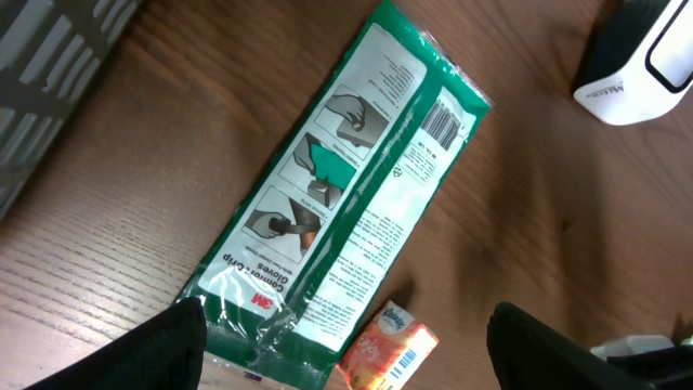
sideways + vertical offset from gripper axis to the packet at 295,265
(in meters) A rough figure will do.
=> left 0.04m and down 0.09m
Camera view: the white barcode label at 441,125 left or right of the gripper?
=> right
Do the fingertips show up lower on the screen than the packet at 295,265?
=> yes
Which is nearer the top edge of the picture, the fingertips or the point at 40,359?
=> the fingertips
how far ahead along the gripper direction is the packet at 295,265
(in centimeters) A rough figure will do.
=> 15cm
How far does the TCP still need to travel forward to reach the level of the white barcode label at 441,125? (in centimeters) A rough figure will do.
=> 23cm
